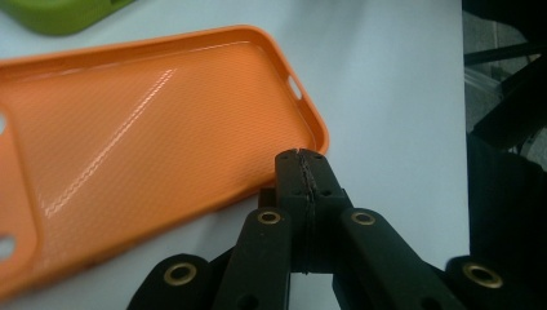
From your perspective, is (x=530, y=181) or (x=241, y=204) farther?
(x=530, y=181)

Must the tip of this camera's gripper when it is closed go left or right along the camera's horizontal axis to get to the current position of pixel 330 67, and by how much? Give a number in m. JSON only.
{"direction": "right", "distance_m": 0.020}

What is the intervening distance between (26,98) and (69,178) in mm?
35

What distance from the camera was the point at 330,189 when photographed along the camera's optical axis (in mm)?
72

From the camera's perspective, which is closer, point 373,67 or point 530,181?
point 373,67

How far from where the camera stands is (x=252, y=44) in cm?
13.7

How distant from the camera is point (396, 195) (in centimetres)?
12.3

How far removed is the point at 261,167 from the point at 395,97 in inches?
3.49

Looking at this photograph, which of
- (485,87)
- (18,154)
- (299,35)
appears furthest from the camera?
(485,87)

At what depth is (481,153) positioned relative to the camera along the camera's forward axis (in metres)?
0.236

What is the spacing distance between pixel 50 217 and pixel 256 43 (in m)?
0.109

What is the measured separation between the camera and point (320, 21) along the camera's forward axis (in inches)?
6.38

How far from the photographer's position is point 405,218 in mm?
119

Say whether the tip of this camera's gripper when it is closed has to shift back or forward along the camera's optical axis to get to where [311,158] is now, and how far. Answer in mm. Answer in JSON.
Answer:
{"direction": "back", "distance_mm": 23}

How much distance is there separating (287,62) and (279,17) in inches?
1.56

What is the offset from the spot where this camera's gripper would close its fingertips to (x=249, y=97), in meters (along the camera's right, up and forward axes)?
(-0.021, 0.032, 0.011)

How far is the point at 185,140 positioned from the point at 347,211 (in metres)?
0.068

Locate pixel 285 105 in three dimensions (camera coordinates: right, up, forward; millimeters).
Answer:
(6, 22, 127)

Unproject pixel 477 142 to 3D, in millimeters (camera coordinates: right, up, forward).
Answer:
(180, 10, 243)

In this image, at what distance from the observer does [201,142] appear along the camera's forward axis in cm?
10.8

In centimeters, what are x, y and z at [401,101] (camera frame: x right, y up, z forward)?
(7.0, 2.9, 15.0)

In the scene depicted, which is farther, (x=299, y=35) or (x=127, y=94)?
(x=299, y=35)

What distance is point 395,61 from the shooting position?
16.4 cm

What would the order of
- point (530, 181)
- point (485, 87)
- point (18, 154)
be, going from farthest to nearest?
point (485, 87)
point (530, 181)
point (18, 154)

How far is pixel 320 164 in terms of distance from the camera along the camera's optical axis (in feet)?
0.280

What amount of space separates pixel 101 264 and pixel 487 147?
291 millimetres

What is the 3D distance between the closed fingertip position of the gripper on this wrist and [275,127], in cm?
2.2
